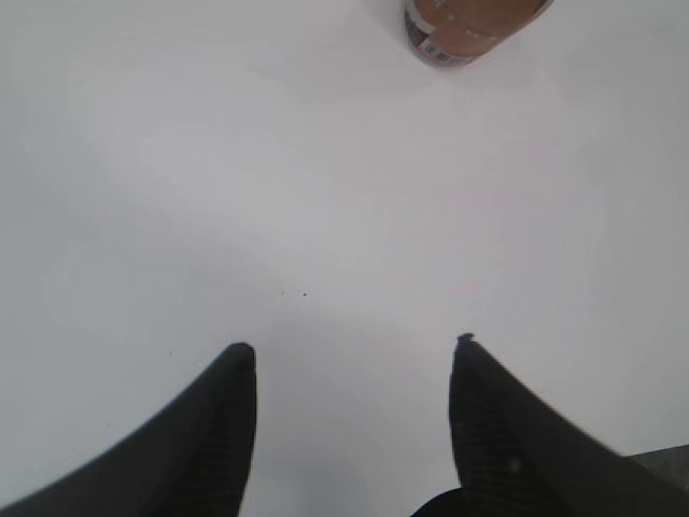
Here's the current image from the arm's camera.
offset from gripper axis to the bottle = 5.0 cm right / 7.5 cm up
